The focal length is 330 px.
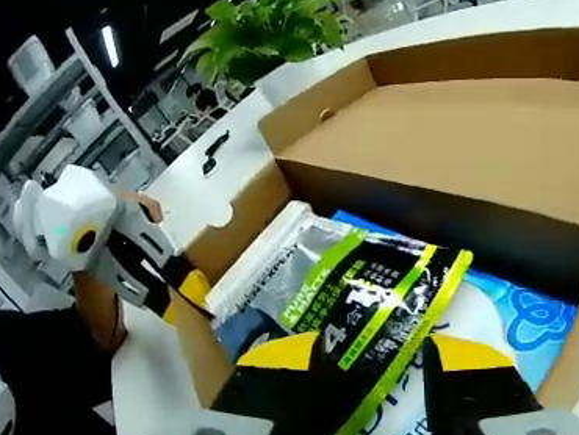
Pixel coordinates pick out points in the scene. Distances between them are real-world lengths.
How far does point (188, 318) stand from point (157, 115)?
535.0 centimetres

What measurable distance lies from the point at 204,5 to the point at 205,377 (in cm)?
547.8

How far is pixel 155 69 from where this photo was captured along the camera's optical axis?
4653mm

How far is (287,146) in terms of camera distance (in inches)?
12.72

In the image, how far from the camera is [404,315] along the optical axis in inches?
5.19

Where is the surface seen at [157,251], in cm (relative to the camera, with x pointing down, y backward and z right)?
(3.0, -26.8, -11.5)

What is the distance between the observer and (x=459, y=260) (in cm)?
12.9

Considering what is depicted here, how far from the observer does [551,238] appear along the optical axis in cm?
9.6

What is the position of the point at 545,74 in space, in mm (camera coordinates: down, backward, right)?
(-106, -172, 186)

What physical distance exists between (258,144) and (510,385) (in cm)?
78.0

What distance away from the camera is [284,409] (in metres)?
0.07

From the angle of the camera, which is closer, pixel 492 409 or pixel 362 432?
pixel 492 409

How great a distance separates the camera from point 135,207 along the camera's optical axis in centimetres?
26.4

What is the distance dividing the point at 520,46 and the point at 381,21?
4.78 m

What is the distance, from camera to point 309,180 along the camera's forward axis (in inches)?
10.86

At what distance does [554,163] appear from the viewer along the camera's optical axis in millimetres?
110

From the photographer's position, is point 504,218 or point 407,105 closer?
point 504,218

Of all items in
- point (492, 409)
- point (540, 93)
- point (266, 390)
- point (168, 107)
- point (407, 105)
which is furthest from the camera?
point (168, 107)

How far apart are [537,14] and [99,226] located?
29.65 inches

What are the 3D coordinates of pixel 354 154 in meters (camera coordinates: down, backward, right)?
(-0.045, -0.229, 0.046)

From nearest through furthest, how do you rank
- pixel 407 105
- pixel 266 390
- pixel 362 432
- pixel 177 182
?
pixel 266 390, pixel 362 432, pixel 407 105, pixel 177 182

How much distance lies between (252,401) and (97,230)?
0.693 ft

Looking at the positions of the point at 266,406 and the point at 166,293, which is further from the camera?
the point at 166,293
